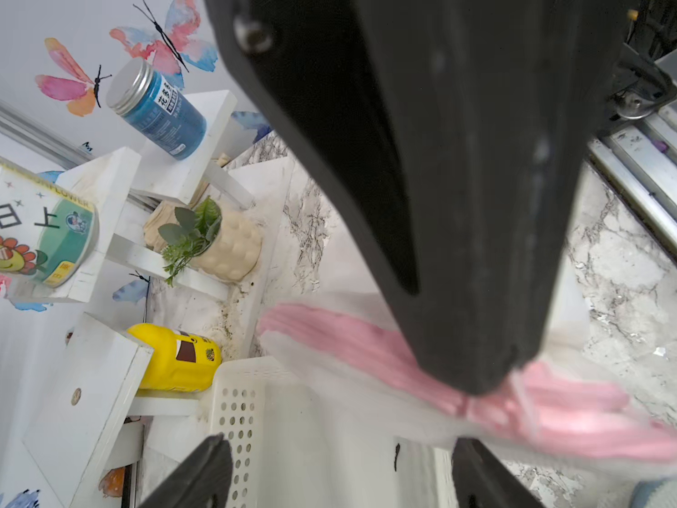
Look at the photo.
Fingertips to the yellow bottle, what's the distance? Roughly is fine.
Answer: about 36 centimeters
The small potted plant, left of the hand or right of it?
Answer: left
Depth of the small potted plant from the viewer? Roughly is fine.
Answer: about 42 centimeters
